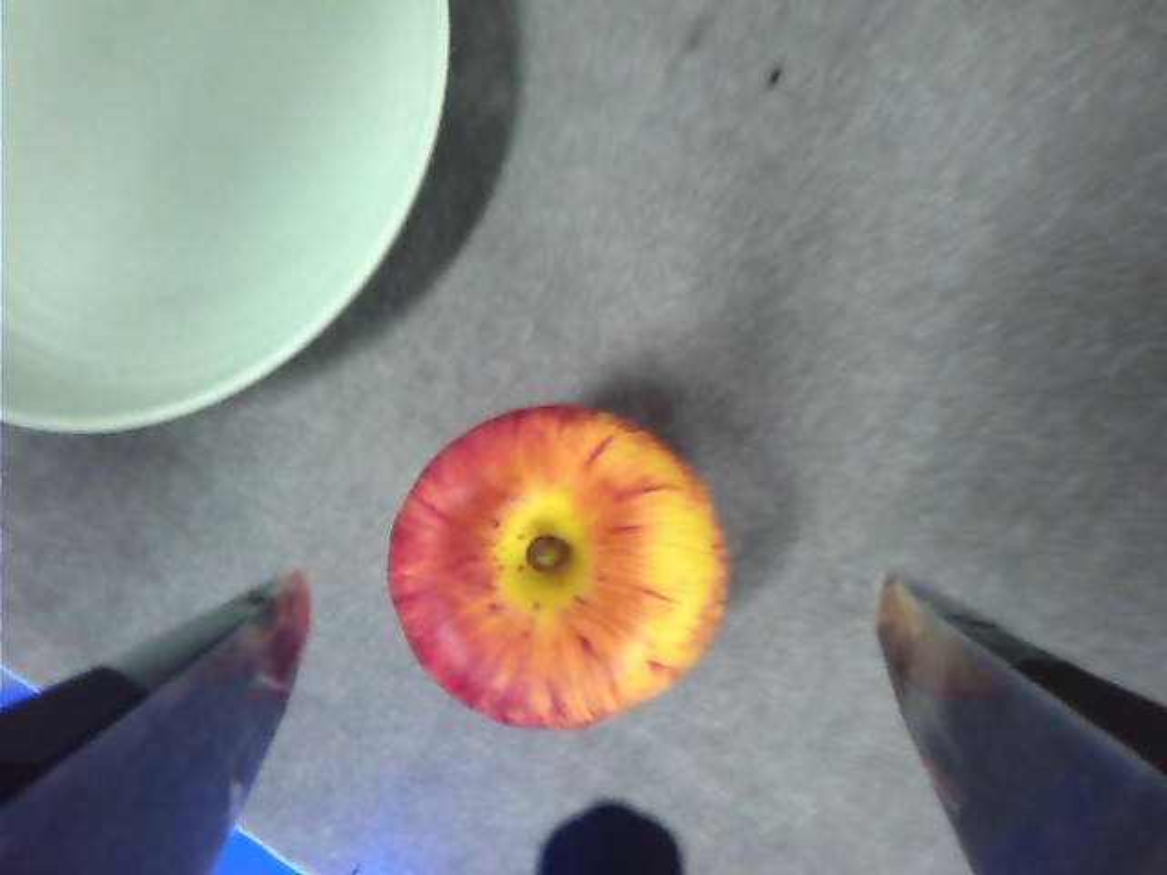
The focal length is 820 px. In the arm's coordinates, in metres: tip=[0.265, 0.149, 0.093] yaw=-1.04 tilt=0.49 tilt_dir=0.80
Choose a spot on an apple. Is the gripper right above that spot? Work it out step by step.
Apple: at (557, 567)
Going straight down, the gripper lands at: (612, 583)
Offset right in the image ≈ -0.012 m
Offset up in the image ≈ 0.002 m
Image right, in the arm's axes = (cos(yaw), sin(yaw)) = (cos(-1.04), sin(-1.04)) = (0.506, -0.862)
Image up, in the arm's axes = (-sin(yaw), cos(yaw)) = (0.862, 0.506)
Move = offset right × image right + offset up × image up = -0.012 × (0.506, -0.862) + 0.002 × (0.862, 0.506) = (-0.004, 0.011) m
New position = tip + move = (0.265, 0.149) + (-0.004, 0.011) = (0.261, 0.160) m
Distance to move = √((-0.004)² + 0.011²) = 0.012 m
Lined up (within 0.02 m)? 0.012 < 0.02, so yes
